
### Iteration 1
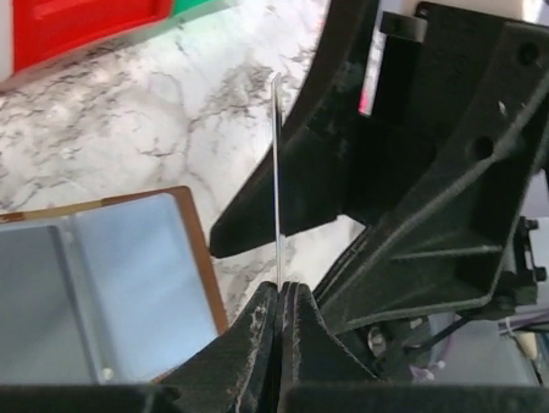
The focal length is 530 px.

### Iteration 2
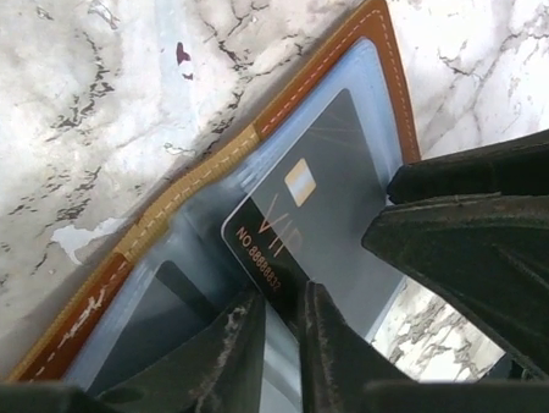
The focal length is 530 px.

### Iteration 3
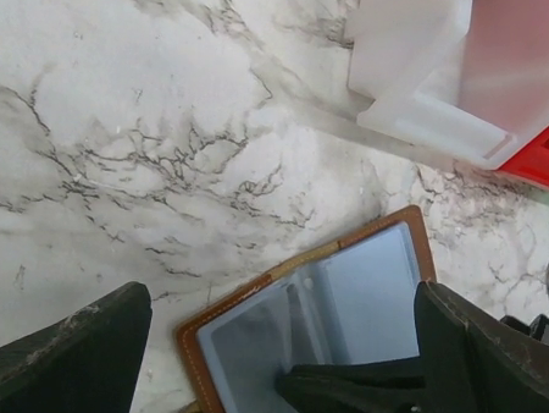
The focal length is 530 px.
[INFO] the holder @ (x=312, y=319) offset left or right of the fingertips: 9 mm to the right
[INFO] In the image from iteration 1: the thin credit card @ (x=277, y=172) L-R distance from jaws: 5 mm to the left
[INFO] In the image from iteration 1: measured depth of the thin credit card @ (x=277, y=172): 205 mm
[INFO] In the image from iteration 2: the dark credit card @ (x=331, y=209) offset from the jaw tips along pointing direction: 23 mm
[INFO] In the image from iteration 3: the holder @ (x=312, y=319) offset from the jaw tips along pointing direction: 65 mm
